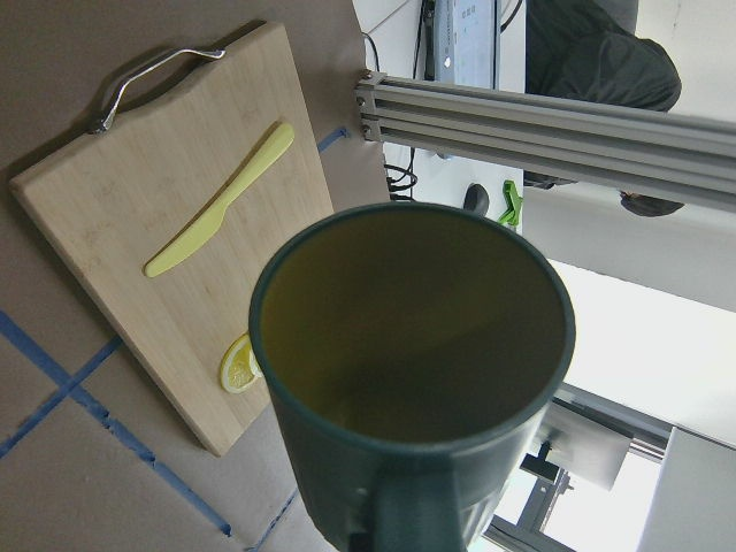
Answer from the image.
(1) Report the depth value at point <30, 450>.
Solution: 376 mm
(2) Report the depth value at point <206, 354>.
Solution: 471 mm
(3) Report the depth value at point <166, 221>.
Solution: 395 mm
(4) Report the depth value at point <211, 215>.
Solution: 423 mm
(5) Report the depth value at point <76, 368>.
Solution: 387 mm
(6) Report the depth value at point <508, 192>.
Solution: 1340 mm
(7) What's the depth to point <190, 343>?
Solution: 451 mm
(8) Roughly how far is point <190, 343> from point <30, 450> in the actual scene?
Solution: 134 mm
